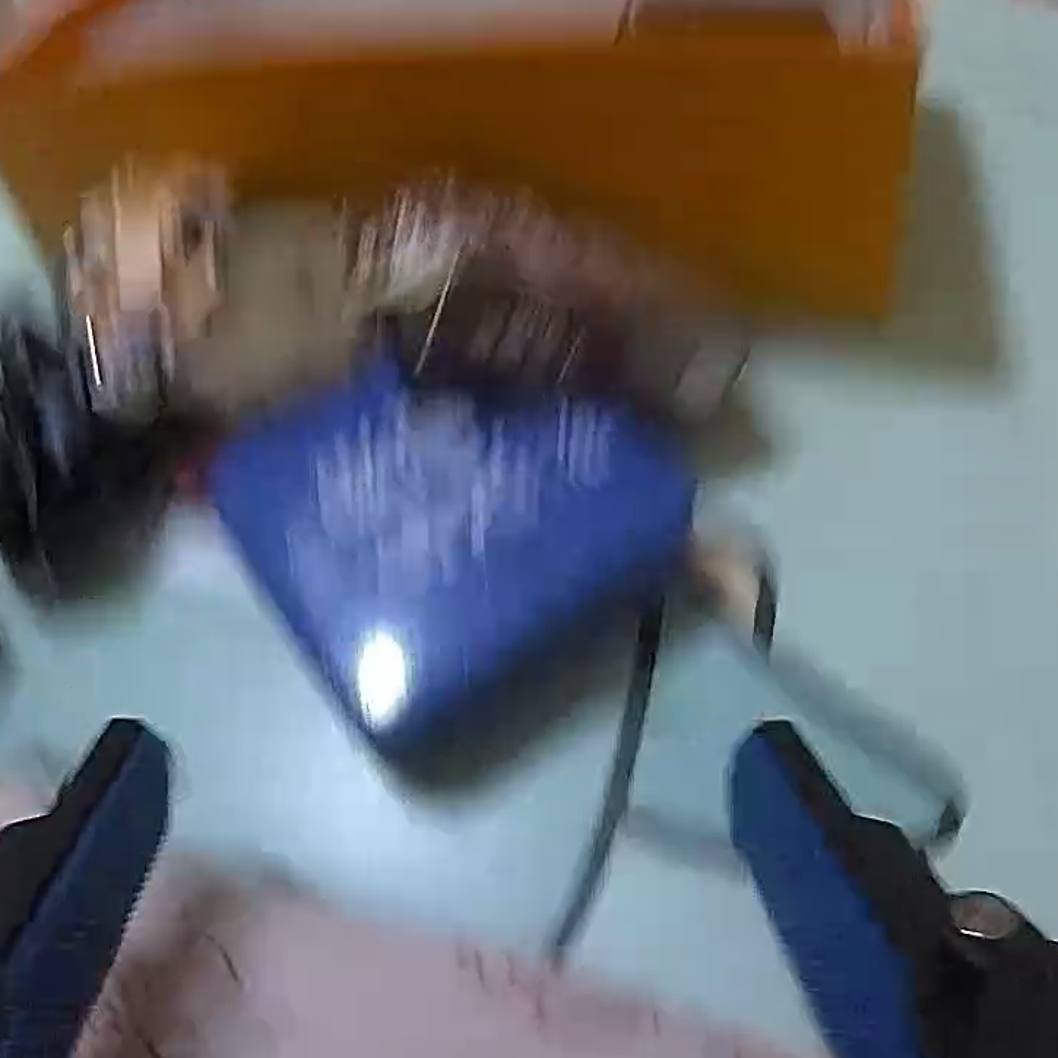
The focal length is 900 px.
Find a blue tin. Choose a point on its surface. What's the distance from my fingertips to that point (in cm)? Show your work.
Where the fingertips would meet: at (453, 747), depth ≈ 12.9 cm
Blue tin: at (450, 529), depth ≈ 14.4 cm
Ahead = object depth − fingertip depth = 14.4 − 12.9 = 1.5 cm
Right of the fingertips ≈ 0.0 cm
Down from the fingertips ≈ -3.2 cm
Total distance = √(ahead² + right² + down²) = √(1.5² + 0.0² + (-3.2)²) = 3.5 cm
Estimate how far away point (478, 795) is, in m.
0.14
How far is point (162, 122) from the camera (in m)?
0.18
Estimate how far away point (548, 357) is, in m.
0.15
